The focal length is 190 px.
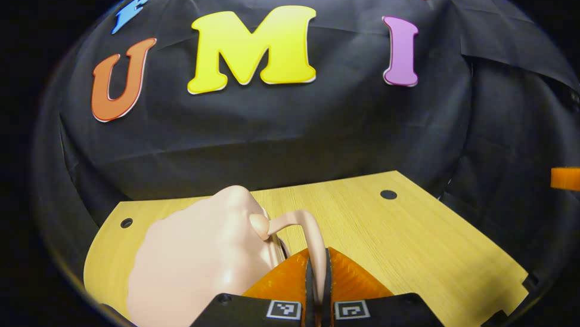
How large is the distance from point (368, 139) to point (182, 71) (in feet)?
1.847

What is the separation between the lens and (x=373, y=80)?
0.426 meters

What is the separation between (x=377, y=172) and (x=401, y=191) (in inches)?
4.56

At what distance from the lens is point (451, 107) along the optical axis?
0.461 metres

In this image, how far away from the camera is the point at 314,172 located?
540mm

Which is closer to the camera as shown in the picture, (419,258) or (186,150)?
(419,258)

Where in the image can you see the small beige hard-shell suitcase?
[199, 262]

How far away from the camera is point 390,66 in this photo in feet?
1.337

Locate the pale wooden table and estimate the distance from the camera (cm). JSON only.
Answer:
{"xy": [419, 250], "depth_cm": 27.0}

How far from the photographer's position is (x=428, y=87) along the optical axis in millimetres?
435

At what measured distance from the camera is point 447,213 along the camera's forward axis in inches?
13.61

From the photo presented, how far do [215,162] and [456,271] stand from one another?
62.9 centimetres

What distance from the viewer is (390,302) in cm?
5.0

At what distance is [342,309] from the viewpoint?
52 mm

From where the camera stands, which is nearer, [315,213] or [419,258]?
[419,258]

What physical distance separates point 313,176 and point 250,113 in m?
0.266

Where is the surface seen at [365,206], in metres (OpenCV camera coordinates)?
(0.187, 0.125, 0.438)

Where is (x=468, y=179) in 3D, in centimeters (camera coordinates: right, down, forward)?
(73.4, 6.9, 52.4)

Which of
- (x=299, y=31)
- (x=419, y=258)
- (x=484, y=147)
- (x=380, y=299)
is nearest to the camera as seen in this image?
(x=380, y=299)
